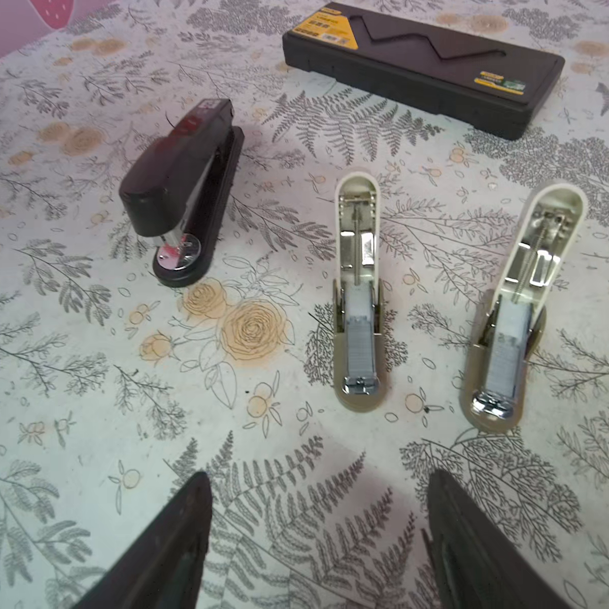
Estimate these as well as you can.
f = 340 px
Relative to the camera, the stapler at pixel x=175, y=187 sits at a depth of 7.7 inches.
